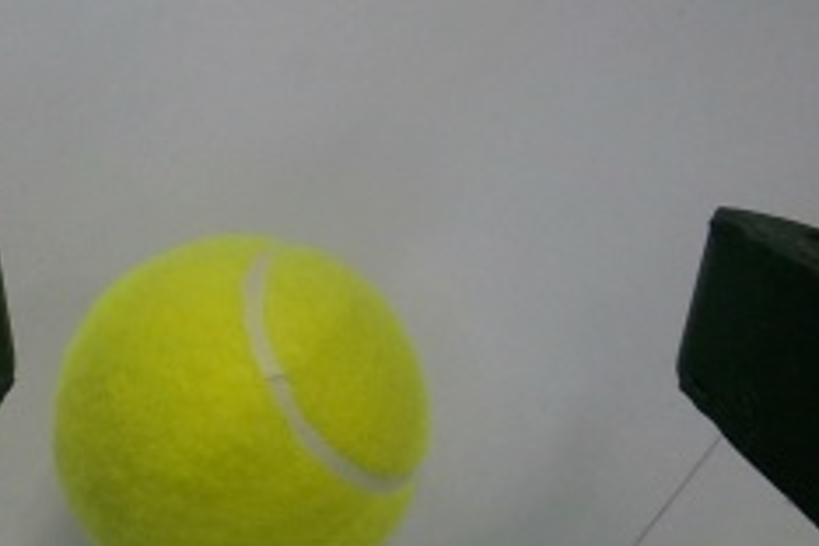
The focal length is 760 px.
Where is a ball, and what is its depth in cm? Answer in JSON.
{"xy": [243, 421], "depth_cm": 10.9}
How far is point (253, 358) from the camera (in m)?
0.111
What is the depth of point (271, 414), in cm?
11.0
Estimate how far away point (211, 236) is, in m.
0.183
